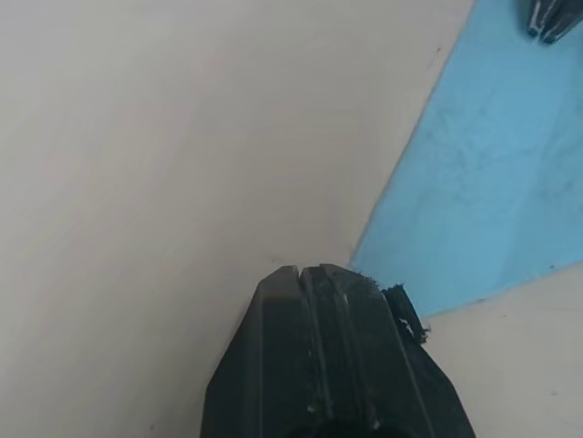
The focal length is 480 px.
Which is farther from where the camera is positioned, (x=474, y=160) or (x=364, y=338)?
(x=474, y=160)

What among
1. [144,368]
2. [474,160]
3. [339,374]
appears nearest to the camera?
[339,374]

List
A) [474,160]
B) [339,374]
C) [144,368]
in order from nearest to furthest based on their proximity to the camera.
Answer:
[339,374] → [144,368] → [474,160]

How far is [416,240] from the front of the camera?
0.111m

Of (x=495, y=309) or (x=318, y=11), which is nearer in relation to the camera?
(x=495, y=309)

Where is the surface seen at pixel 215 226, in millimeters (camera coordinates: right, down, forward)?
(-18, 2, 110)

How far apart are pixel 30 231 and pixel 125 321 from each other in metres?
0.033

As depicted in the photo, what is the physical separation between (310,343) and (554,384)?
0.060m

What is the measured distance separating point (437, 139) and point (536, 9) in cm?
5.7

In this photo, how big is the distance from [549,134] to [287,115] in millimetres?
68

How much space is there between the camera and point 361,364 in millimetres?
62

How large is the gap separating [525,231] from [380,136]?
0.041 metres

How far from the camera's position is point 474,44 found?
141 millimetres

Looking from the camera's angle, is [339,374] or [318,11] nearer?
[339,374]

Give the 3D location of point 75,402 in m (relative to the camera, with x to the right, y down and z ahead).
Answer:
(-0.042, 0.035, 0.088)

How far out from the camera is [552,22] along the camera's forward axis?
141 mm

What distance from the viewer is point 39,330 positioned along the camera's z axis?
96 mm

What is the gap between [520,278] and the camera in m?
0.107

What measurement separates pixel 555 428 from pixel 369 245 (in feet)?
0.168

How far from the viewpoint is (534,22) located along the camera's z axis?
144mm

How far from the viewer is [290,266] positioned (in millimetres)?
91

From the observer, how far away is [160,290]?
0.101 metres

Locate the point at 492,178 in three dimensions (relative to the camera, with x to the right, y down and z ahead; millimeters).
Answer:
(49, -10, 119)
